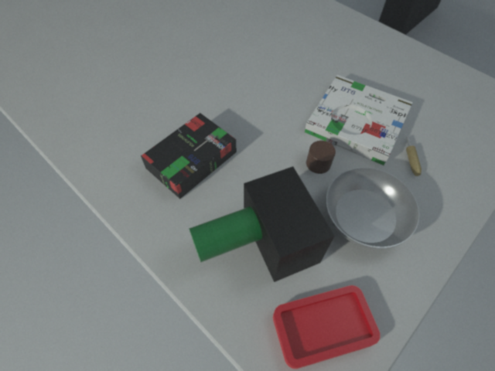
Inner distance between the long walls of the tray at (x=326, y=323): 4.1 centimeters
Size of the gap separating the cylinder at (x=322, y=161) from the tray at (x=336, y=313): 13.7 centimeters
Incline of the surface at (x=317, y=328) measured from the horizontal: 0 degrees
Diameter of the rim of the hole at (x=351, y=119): 5.1 centimeters
